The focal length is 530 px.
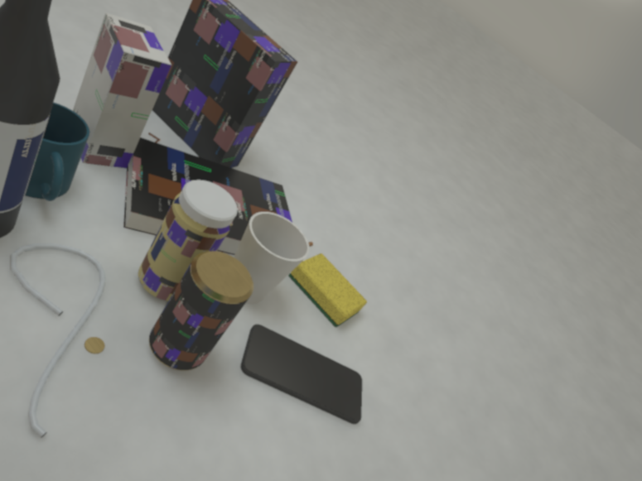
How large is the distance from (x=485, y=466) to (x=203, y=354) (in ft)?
1.359

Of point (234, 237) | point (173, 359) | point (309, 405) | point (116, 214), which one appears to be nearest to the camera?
point (173, 359)

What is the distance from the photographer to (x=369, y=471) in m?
0.601

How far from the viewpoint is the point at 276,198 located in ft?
2.780

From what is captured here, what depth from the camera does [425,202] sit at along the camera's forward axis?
1236 mm

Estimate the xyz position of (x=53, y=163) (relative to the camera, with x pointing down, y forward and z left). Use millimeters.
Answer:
(-83, 577, 289)

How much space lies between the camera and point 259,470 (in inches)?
20.82

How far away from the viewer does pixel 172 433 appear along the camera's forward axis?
0.508 m

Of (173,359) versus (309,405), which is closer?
(173,359)

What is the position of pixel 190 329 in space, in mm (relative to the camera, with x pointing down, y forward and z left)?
(87, 519, 127)

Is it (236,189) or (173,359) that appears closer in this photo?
(173,359)

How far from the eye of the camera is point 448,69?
2532 millimetres

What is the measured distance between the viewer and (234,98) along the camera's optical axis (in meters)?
0.801

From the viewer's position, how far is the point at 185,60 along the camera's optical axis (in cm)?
82.5

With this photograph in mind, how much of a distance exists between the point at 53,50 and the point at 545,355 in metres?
0.944

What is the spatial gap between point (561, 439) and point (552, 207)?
111.1 cm

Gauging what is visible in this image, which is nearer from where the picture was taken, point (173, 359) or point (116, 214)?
point (173, 359)

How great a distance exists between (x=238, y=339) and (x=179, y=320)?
0.130 meters

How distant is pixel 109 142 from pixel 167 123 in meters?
0.190

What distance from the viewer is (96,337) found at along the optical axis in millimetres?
534

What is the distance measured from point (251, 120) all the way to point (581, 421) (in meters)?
0.751

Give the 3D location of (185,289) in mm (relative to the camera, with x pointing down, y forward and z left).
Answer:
(46, 505, 128)

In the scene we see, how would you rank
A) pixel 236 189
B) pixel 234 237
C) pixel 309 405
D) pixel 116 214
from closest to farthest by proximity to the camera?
1. pixel 309 405
2. pixel 116 214
3. pixel 234 237
4. pixel 236 189
